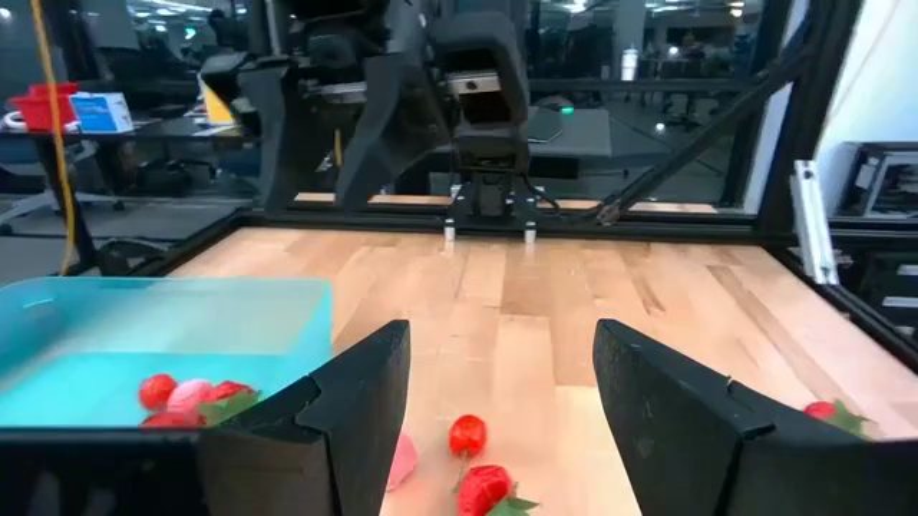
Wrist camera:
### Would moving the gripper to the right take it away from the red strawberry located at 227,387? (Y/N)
Y

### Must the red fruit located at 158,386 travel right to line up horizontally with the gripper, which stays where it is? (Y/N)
Y

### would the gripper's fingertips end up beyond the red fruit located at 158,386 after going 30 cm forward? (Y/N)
Y

